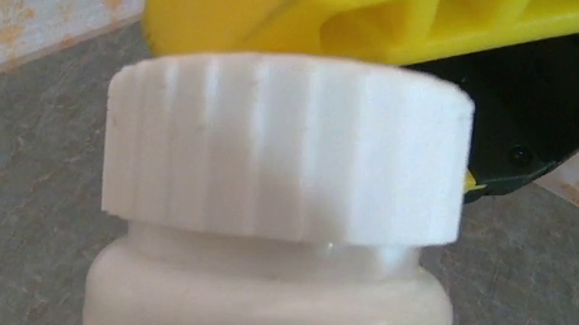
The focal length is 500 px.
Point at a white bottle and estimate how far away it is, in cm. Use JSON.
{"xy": [268, 321], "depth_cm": 4.8}
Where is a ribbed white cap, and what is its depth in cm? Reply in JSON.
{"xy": [273, 146], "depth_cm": 4.7}
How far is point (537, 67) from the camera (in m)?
0.122
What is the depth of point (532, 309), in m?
0.417
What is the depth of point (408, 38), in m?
0.061
